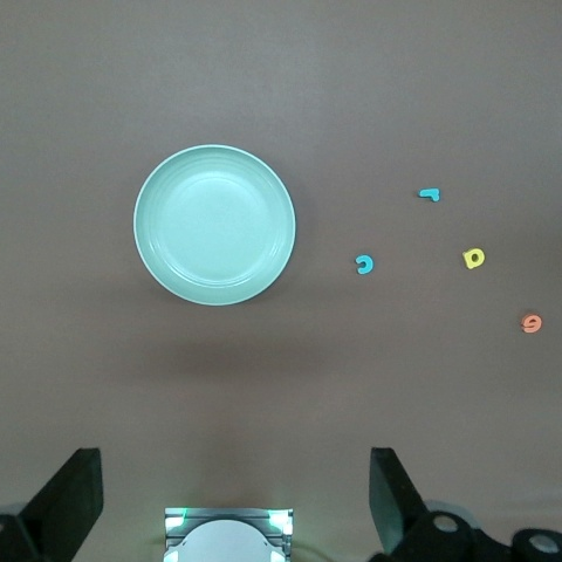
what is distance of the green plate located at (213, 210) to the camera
57.1 centimeters
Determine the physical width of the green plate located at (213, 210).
19.6 centimeters
